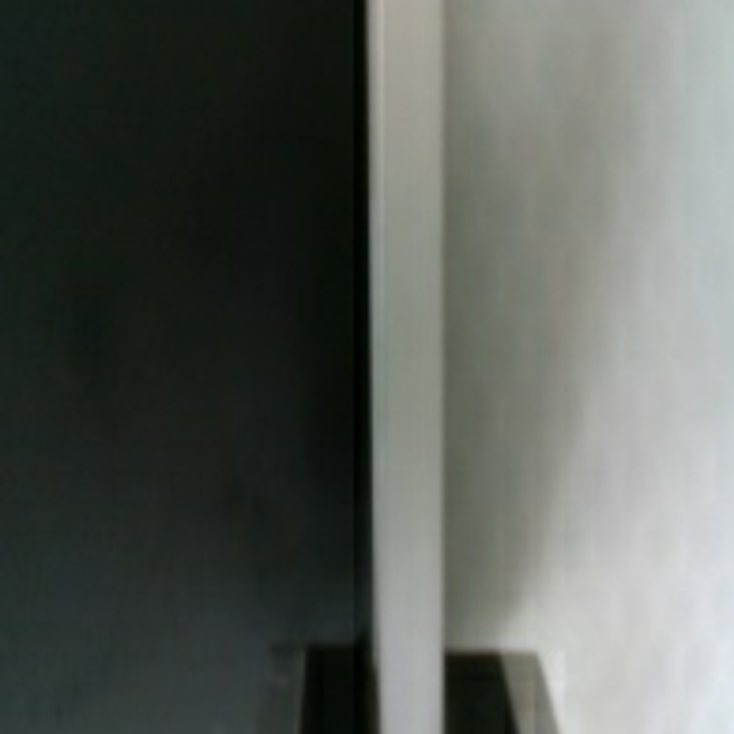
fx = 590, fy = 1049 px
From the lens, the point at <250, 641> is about 9.6 cm away.
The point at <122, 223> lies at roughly 9.0 cm from the camera.
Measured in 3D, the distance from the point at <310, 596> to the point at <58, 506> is 4.1 cm.
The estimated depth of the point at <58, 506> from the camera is 9.4 cm.
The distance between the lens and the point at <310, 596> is 9.6 cm.
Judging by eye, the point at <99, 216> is 9.0 cm from the camera.
